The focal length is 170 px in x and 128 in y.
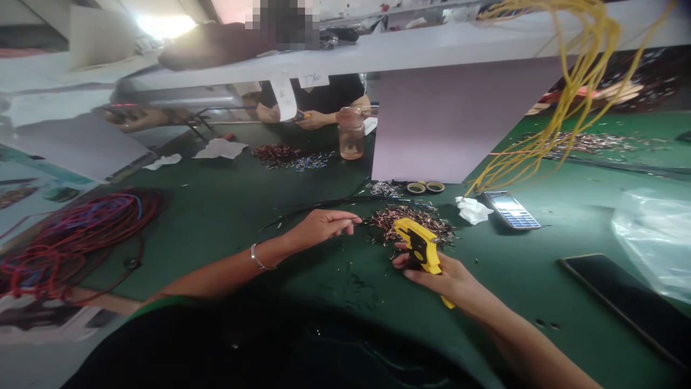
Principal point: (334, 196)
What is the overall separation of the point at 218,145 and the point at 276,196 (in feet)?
1.55

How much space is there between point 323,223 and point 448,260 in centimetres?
19.7

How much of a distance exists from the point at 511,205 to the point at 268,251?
52.5 cm

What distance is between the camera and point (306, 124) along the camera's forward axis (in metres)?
0.71

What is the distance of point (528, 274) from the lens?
0.985 feet

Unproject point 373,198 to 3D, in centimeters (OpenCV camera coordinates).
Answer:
(10.3, 0.7, 45.4)

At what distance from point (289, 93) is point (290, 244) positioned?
10.74 inches

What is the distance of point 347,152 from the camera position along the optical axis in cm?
55.0

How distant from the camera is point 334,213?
0.29 m

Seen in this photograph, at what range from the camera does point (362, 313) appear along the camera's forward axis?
289mm

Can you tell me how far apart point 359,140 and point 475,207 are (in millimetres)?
384

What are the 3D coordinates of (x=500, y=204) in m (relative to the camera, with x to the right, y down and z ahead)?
(0.381, 0.024, 0.394)

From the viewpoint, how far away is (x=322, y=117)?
692 mm

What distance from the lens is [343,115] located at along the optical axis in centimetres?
45.0

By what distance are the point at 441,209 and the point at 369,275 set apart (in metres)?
0.26

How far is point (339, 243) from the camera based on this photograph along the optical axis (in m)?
0.38

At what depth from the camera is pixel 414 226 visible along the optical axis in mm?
229

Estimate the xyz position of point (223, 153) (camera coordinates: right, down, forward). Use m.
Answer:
(-0.445, -0.228, 0.682)

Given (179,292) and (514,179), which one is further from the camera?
(514,179)
